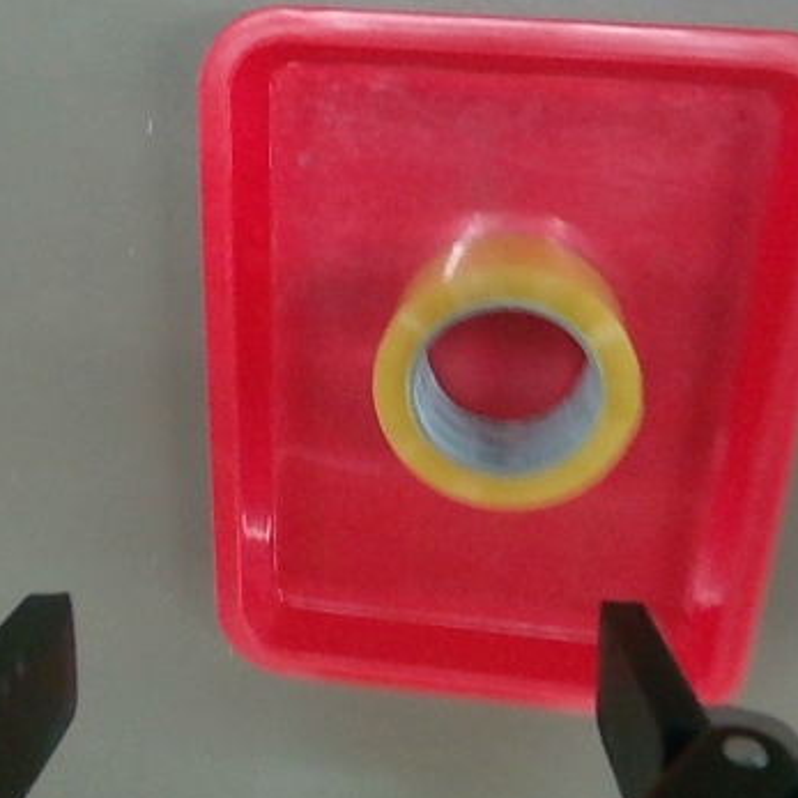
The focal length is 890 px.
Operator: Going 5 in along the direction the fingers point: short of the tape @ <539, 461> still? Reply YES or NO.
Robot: YES
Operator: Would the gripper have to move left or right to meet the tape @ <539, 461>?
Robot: Right
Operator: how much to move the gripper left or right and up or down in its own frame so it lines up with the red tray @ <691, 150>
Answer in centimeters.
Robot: 13.6 cm to the right; 9.7 cm up
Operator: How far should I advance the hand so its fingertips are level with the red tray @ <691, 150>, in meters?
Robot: Around 0.227 m
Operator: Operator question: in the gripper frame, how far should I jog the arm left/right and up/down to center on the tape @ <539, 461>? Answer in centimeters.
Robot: 7.2 cm to the right; 3.8 cm down
